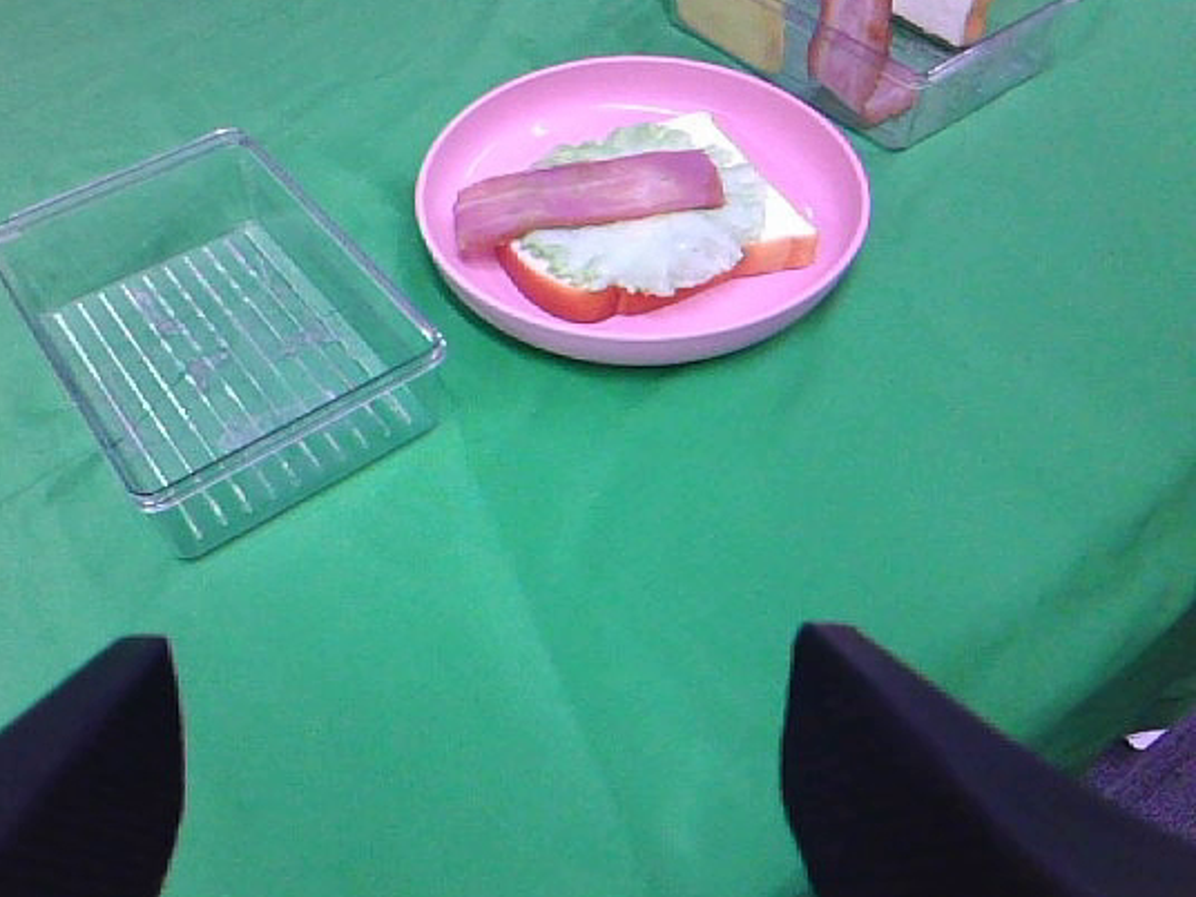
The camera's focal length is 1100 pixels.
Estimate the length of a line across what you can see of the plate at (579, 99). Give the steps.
Physical size ≈ 20.8 cm
Edges: (416, 210), (869, 210)
Apparent size = 869 − 416 = 453 px
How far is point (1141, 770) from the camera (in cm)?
106.1
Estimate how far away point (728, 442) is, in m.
0.455
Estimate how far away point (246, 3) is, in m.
0.712
